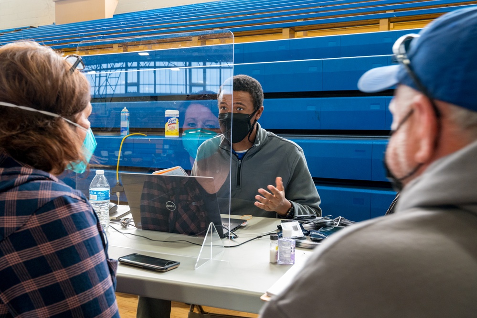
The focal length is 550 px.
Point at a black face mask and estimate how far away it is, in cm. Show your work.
Pixel: (388, 171)
Edges: (396, 191), (411, 109)
Apparent span = sqrt((411 - 396)**2 + (191 - 109)**2) = 83 px
True span ~ 14.5 cm
Depth = focal length * true span / apparent span = 550 * 14.5 / 83 = 96.1 cm
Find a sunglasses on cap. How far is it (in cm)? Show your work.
Pixel: (406, 63)
Edges: (399, 38), (437, 116)
Apparent span = sqrt((437 - 399)**2 + (116 - 38)**2) = 87 px
True span ~ 14.5 cm
Depth = focal length * true span / apparent span = 550 * 14.5 / 87 = 91.7 cm
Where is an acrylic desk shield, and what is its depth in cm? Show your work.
Pixel: (148, 102)
Edges: (146, 37), (196, 267)
Apparent span = sqrt((196 - 146)**2 + (267 - 37)**2) = 235 px
True span ~ 73.5 cm
Depth = focal length * true span / apparent span = 550 * 73.5 / 235 = 172.0 cm
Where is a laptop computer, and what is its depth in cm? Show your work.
Pixel: (175, 204)
Edges: (124, 190), (244, 221)
Apparent span = sqrt((244 - 124)**2 + (221 - 190)**2) = 124 px
True span ~ 36.4 cm
Depth = focal length * true span / apparent span = 550 * 36.4 / 124 = 161.5 cm
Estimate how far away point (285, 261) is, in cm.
150.5
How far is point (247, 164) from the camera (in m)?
2.165
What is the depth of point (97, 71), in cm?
185.6
